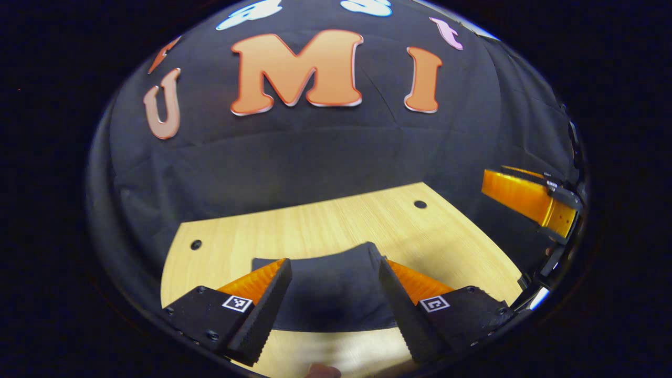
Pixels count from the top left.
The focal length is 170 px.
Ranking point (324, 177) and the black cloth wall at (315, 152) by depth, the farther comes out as point (324, 177).
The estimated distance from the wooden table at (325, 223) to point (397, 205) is 26.4 cm.
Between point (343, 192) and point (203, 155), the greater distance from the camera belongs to point (343, 192).
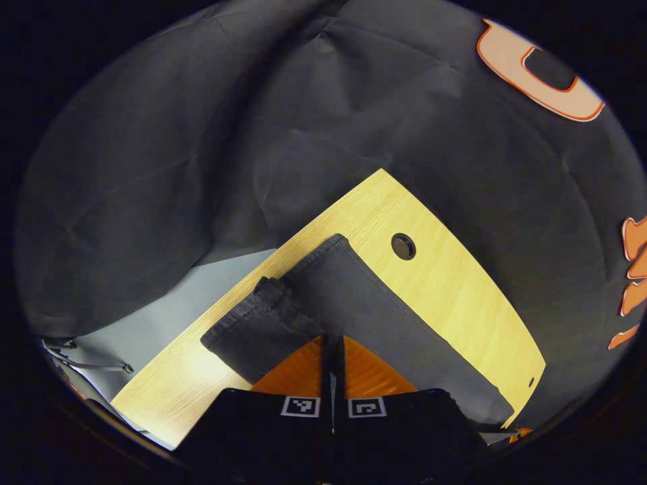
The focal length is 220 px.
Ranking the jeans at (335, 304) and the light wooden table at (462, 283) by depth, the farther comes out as the light wooden table.
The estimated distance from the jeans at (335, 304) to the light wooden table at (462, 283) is 28.6 cm.
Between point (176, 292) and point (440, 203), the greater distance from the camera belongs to point (176, 292).
